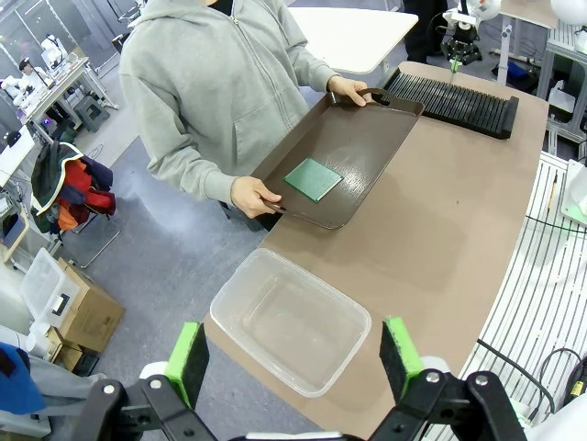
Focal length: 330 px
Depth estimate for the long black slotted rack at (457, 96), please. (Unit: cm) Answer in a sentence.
The long black slotted rack at (457, 96) appears at a camera distance of 94.9 cm.
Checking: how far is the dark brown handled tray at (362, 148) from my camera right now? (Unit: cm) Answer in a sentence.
The z-distance from the camera to the dark brown handled tray at (362, 148) is 72.9 cm.
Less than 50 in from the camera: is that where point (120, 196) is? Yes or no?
no
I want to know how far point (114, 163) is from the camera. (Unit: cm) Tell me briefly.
The depth of point (114, 163) is 304.5 cm.
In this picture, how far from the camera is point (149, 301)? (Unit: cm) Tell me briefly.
The distance between the lens and point (149, 301) is 200.6 cm.
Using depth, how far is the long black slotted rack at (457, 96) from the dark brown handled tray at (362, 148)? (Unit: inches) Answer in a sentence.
As the crow flies, the long black slotted rack at (457, 96) to the dark brown handled tray at (362, 148) is 20.0 in.
